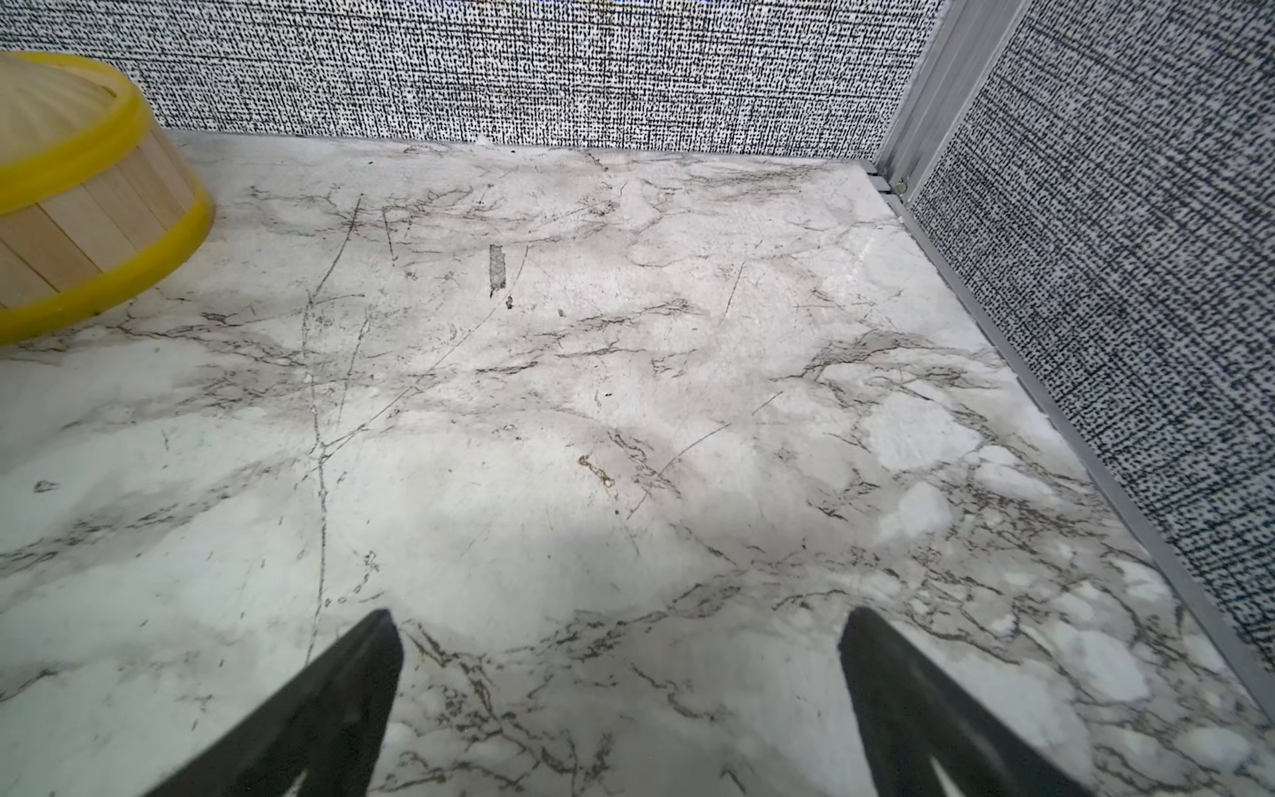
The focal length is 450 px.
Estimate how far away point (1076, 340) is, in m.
0.290
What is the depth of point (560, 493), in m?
0.187
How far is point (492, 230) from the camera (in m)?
0.296
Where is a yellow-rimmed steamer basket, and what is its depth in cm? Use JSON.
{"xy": [103, 200], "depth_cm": 21.8}
